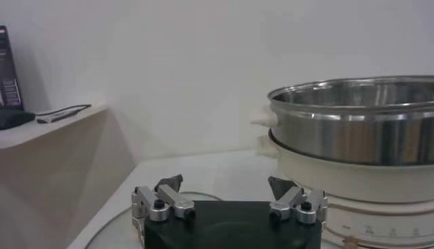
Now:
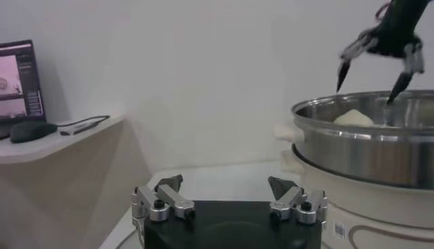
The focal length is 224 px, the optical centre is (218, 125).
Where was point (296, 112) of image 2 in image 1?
[273, 98]
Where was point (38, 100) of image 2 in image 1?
[15, 89]
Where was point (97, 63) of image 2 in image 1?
[78, 51]
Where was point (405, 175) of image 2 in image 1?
[371, 153]
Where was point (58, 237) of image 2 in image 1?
[42, 229]
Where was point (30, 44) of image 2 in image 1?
[4, 31]
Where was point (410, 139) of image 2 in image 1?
[376, 118]
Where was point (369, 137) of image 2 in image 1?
[339, 118]
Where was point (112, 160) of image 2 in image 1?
[95, 151]
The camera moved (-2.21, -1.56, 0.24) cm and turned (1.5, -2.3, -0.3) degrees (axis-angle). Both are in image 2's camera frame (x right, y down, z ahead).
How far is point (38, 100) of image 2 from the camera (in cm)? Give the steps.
In image 1: (15, 89)
Lens distortion: small
Without the rotation = (15, 89) rotated by (-1.5, 2.3, 0.3) degrees = (32, 95)
Parallax in x = 32 - 38 = -6 px, too small to triangulate
Depth by eye ≈ 65.6 cm
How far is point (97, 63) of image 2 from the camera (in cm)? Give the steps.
In image 1: (78, 51)
Lens distortion: small
Without the rotation = (78, 51) rotated by (-1.5, 2.3, 0.3) degrees = (92, 58)
Parallax in x = 92 - 97 = -5 px, too small to triangulate
Depth by eye ≈ 68.1 cm
